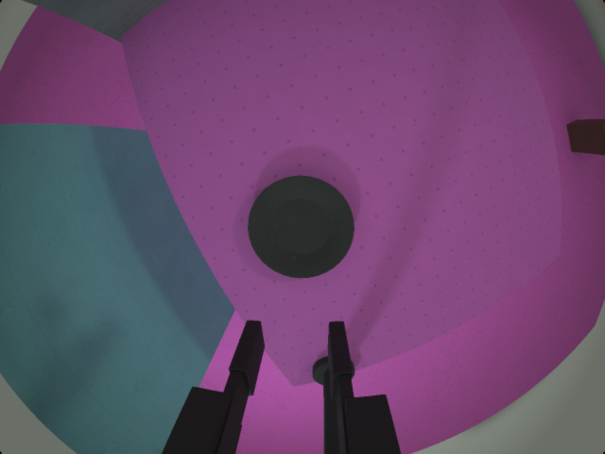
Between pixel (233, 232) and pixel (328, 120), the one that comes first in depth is pixel (328, 120).
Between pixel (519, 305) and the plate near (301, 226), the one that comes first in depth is the plate near (301, 226).
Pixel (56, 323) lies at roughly 0.251 meters from the camera.
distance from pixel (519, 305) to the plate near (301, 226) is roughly 2.387 meters
